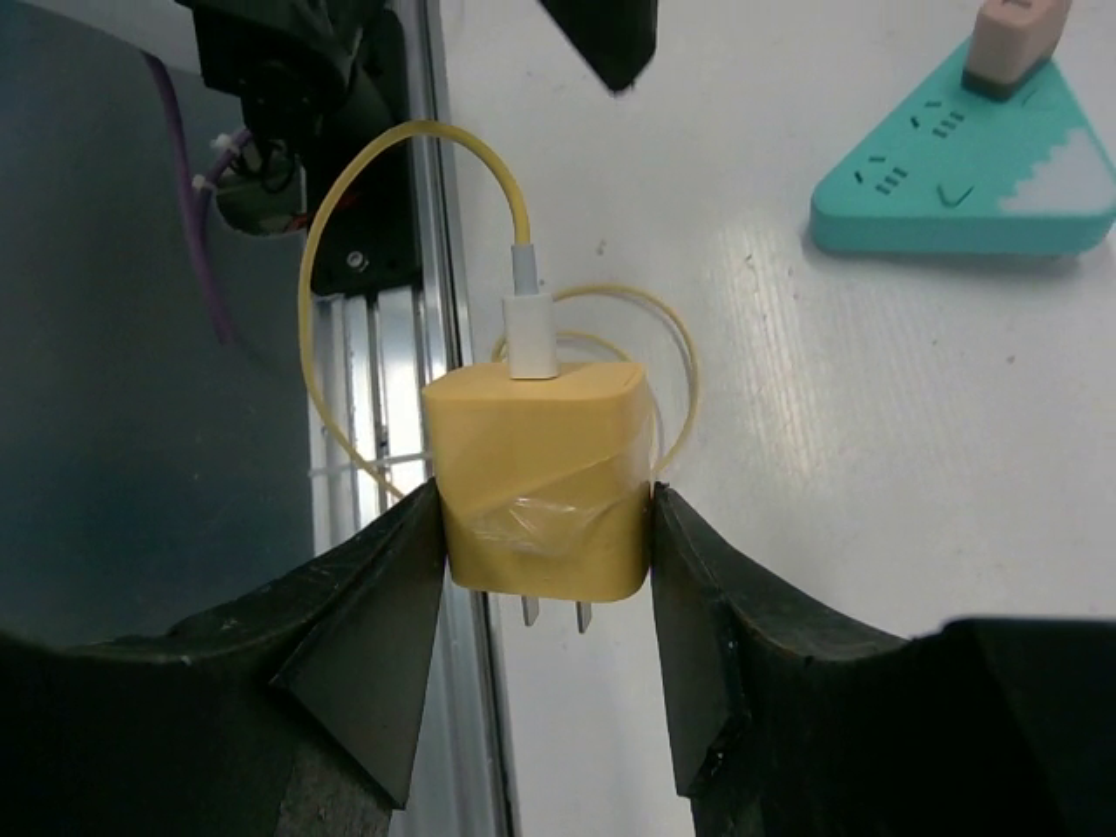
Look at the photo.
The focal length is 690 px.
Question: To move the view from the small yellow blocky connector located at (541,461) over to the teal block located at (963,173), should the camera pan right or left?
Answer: right

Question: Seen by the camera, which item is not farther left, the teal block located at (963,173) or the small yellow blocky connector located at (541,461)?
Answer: the teal block

